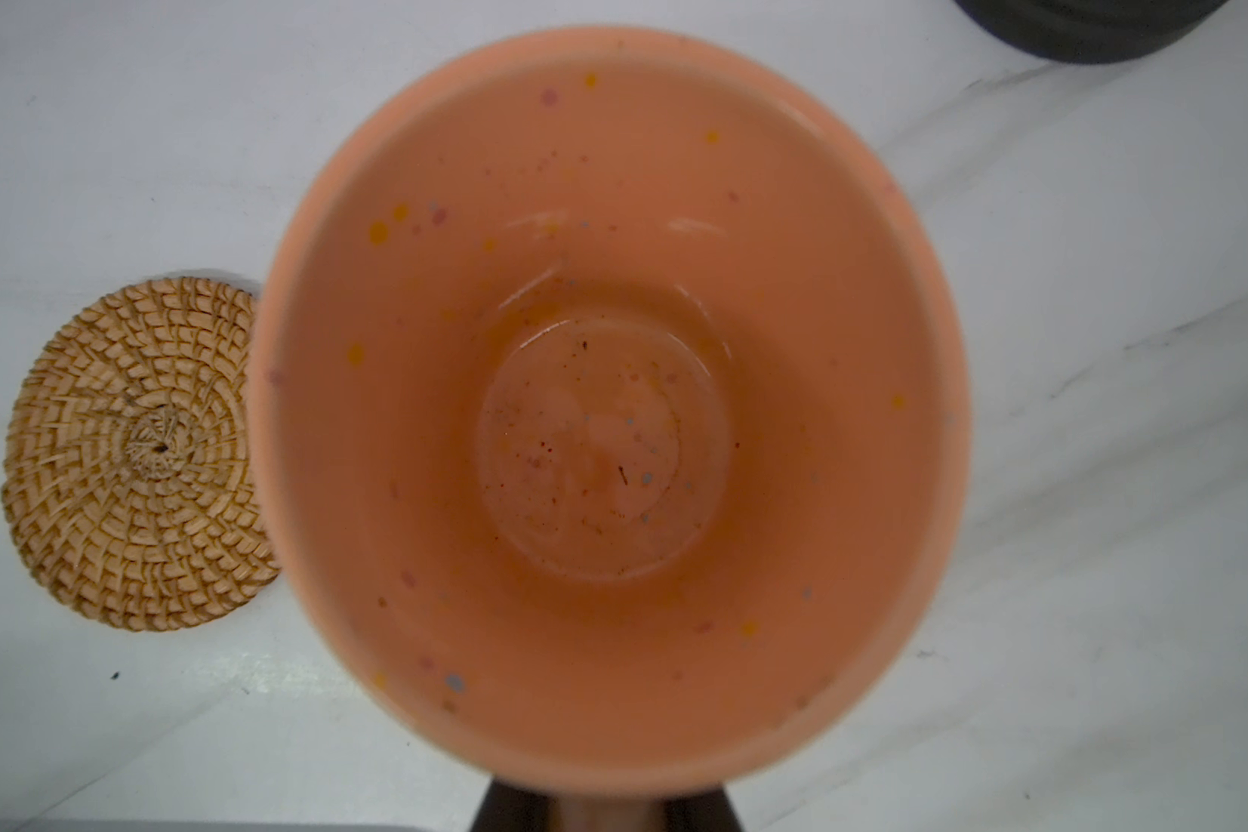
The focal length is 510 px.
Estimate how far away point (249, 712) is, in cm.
16.1
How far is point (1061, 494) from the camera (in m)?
0.162
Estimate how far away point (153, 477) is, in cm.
16.4
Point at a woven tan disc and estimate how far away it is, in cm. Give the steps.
Position in the image: (133, 517)
Opposite edges: (117, 292), (148, 629)
Size in the image = √((148 - 117)² + (629 - 292)²) = 338 px
Actual size ≈ 10.4 cm
Depth = focal length × actual size / size in the image = 510 × 10.4 / 338 = 15.7 cm
